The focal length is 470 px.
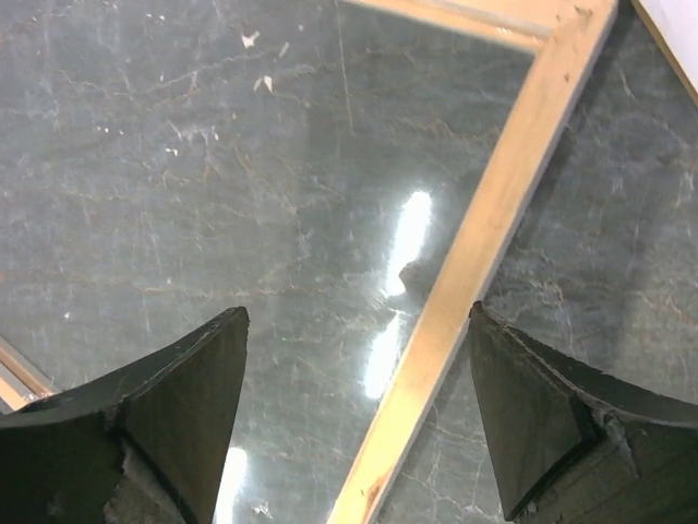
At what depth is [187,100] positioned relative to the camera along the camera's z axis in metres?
0.26

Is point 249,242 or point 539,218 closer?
point 539,218

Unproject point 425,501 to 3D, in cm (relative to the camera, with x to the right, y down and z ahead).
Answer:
(3.6, 11.1, 21.7)

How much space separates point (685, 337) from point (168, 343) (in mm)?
260

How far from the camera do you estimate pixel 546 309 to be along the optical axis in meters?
0.18

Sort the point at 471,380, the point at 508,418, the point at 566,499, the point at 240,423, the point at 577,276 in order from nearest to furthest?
the point at 566,499, the point at 508,418, the point at 577,276, the point at 471,380, the point at 240,423

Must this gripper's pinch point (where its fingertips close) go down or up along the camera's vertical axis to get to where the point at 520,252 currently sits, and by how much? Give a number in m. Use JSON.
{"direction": "up", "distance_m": 0.021}

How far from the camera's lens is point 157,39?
0.27 m

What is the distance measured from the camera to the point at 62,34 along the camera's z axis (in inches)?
11.99

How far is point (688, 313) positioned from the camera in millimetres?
163

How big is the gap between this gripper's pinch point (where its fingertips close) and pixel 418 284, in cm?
6.7

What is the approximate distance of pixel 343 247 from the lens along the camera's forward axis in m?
0.23

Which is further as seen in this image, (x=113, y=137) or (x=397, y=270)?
(x=113, y=137)

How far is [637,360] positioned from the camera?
0.17 meters

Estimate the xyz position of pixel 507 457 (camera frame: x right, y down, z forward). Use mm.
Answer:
(37, 46, 109)

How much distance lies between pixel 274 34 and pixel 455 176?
116mm

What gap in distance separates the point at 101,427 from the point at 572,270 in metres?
0.17

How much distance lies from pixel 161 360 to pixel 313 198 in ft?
0.47

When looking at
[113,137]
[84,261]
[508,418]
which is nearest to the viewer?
[508,418]

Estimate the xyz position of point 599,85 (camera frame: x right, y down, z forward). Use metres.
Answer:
(0.092, -0.065, 0.169)

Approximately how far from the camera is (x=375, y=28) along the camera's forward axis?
0.21 m

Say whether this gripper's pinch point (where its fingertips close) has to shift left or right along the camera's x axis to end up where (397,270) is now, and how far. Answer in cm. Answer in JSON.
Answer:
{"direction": "right", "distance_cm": 1.9}

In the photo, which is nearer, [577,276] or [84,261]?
[577,276]

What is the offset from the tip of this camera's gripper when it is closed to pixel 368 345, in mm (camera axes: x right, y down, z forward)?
(7, 22, 74)

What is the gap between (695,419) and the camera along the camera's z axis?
6.1cm

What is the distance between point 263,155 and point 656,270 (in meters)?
0.18

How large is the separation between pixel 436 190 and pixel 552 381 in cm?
12.8
